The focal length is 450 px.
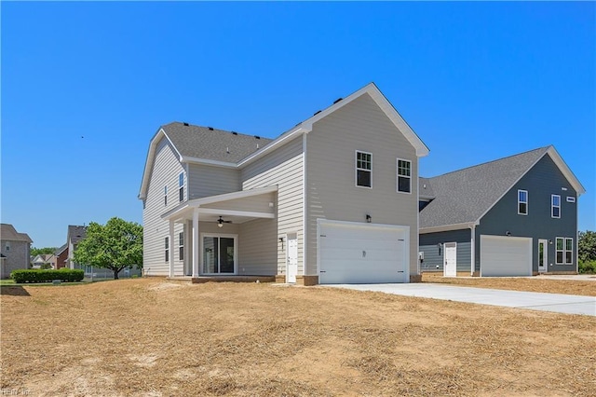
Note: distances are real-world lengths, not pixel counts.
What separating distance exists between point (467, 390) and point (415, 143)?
49.8 feet

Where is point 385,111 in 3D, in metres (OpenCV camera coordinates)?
(3.59, -3.59, 18.45)

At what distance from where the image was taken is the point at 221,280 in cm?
1681

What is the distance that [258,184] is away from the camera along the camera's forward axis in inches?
786

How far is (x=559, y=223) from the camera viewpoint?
28797 mm

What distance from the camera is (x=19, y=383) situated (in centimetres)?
520

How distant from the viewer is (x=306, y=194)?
1609cm

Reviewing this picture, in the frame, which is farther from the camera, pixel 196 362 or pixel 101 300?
pixel 101 300

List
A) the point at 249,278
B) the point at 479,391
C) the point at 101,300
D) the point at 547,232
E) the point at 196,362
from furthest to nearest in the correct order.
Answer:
1. the point at 547,232
2. the point at 249,278
3. the point at 101,300
4. the point at 196,362
5. the point at 479,391

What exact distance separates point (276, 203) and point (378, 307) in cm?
905

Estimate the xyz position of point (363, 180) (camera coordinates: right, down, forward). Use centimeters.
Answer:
(260, -72, 1772)

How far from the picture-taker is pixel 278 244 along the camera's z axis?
1761 centimetres

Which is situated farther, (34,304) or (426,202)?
(426,202)

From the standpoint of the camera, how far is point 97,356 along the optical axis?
252 inches

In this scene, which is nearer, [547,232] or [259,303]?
[259,303]

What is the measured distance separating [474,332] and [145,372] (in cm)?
488

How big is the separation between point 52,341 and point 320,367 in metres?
4.56

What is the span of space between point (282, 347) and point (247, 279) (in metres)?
10.9

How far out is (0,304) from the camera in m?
11.1

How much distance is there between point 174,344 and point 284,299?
14.3ft

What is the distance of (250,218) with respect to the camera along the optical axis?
1939 centimetres

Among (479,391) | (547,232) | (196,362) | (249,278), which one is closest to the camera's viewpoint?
(479,391)

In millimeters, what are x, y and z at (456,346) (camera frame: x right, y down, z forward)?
(2247, 2089, 6332)
